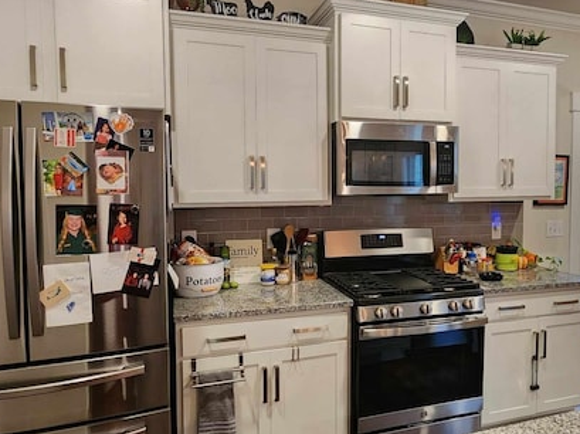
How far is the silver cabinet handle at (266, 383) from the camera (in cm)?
227.3
